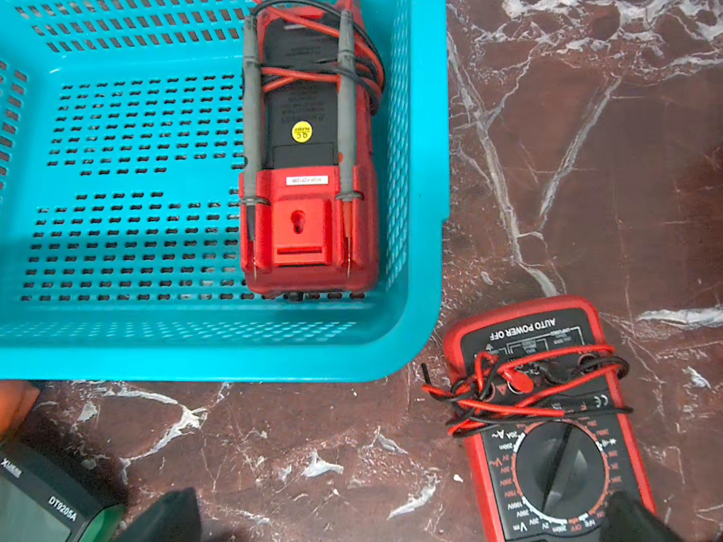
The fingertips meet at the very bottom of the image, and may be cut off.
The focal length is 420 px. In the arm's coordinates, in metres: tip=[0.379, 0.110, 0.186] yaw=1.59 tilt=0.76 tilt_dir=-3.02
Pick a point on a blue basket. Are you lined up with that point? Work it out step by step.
Blue basket: pixel (115, 352)
Spot straight below the gripper: (421, 447)
Gap right in the picture ≈ -0.126 m
Gap up in the picture ≈ 0.041 m
Picture right, in the arm's axes = (cos(yaw), sin(yaw)) = (cos(1.59), sin(1.59)) = (-0.019, 1.000)
Picture up, in the arm's axes = (-sin(yaw), cos(yaw)) = (-1.000, -0.019)
Move = gap right × picture right + gap up × picture up = -0.126 × (-0.019, 1.000) + 0.041 × (-1.000, -0.019) = (-0.039, -0.127) m
Goal = tip + move = (0.379, 0.110) + (-0.039, -0.127) = (0.340, -0.017) m
Distance to move = √((-0.039)² + (-0.127)²) = 0.133 m
Lined up (within 0.02 m)? 0.133 ≥ 0.02, so no
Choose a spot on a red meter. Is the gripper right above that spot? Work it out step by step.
Red meter: pixel (311, 165)
Spot straight below the gripper: (421, 447)
Gap right in the picture ≈ -0.061 m
Gap up in the picture ≈ 0.149 m
Picture right, in the arm's axes = (cos(yaw), sin(yaw)) = (cos(1.59), sin(1.59)) = (-0.019, 1.000)
Picture up, in the arm's axes = (-sin(yaw), cos(yaw)) = (-1.000, -0.019)
Move = gap right × picture right + gap up × picture up = -0.061 × (-0.019, 1.000) + 0.149 × (-1.000, -0.019) = (-0.148, -0.064) m
Goal = tip + move = (0.379, 0.110) + (-0.148, -0.064) = (0.231, 0.046) m
Distance to move = √((-0.148)² + (-0.064)²) = 0.161 m
Lined up (within 0.02 m)? 0.161 ≥ 0.02, so no
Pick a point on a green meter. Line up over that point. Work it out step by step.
Green meter: pixel (13, 538)
Spot straight below the gripper: (421, 447)
Gap right in the picture ≈ -0.238 m
Gap up in the picture ≈ -0.049 m
Picture right, in the arm's axes = (cos(yaw), sin(yaw)) = (cos(1.59), sin(1.59)) = (-0.019, 1.000)
Picture up, in the arm's axes = (-sin(yaw), cos(yaw)) = (-1.000, -0.019)
Move = gap right × picture right + gap up × picture up = -0.238 × (-0.019, 1.000) + (-0.049) × (-1.000, -0.019) = (0.054, -0.237) m
Goal = tip + move = (0.379, 0.110) + (0.054, -0.237) = (0.433, -0.127) m
Distance to move = √(0.054² + (-0.237)²) = 0.243 m
Lined up before moving (within 0.02 m)? 0.243 ≥ 0.02, so no
